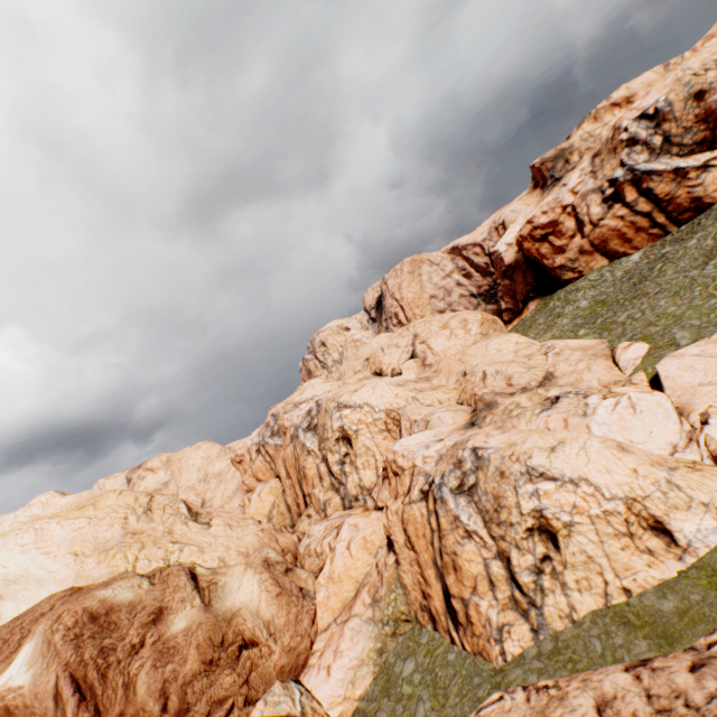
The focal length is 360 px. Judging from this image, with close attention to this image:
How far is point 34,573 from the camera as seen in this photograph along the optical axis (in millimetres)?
23656

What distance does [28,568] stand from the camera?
23734 mm

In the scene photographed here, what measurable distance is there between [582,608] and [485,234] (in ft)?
237

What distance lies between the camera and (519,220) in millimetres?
66375

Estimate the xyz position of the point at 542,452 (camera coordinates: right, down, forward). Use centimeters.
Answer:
(935, 475, 1819)

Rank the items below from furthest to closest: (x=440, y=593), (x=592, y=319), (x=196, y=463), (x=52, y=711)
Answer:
(x=196, y=463), (x=592, y=319), (x=440, y=593), (x=52, y=711)

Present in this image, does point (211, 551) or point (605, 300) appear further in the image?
point (605, 300)

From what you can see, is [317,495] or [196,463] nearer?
[317,495]

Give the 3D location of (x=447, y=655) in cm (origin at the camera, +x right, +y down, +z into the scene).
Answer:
(457, 1527, 1841)

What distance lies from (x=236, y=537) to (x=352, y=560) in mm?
10364

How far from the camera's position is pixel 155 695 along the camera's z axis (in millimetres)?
16266

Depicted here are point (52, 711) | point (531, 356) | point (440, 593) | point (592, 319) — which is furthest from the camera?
point (592, 319)

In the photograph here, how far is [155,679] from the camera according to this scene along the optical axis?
1661 centimetres

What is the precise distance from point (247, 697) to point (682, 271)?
148ft

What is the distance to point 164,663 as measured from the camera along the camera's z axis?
17.2 m

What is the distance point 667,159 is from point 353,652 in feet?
182

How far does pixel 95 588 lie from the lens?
60.3 ft

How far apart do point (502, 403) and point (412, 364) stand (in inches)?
1058

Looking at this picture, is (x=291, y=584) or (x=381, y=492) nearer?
(x=291, y=584)

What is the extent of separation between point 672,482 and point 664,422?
4.46 m

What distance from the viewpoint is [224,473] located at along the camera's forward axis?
64.6m

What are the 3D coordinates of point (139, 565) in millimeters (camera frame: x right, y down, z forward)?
(-15579, 14702, 25500)

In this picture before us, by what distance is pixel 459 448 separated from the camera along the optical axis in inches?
848
